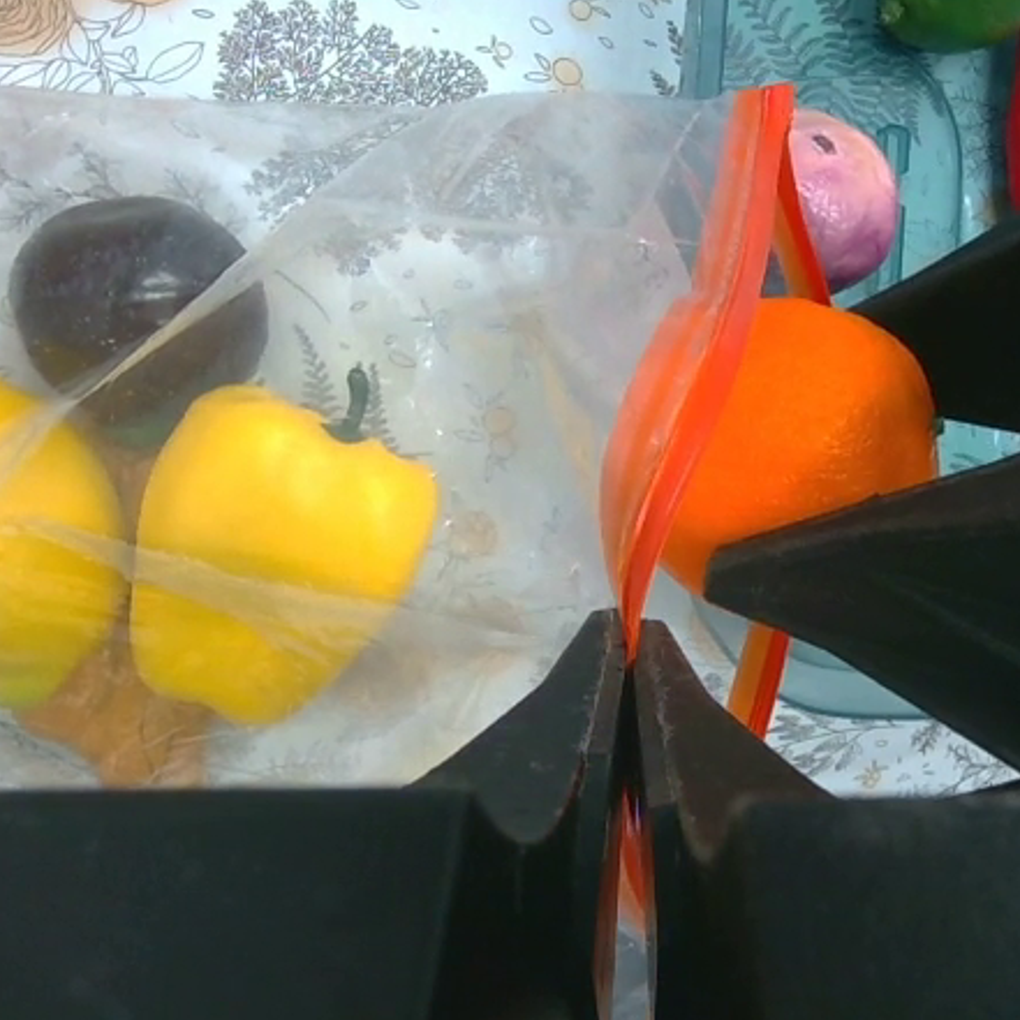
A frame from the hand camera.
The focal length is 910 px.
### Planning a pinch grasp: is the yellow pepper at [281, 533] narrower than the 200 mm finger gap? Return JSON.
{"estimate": true}

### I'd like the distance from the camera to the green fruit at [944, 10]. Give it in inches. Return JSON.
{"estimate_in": 13.7}

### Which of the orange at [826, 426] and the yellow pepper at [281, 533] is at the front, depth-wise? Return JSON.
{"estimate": "orange"}

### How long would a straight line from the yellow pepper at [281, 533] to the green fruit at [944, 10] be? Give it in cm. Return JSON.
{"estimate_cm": 31.5}

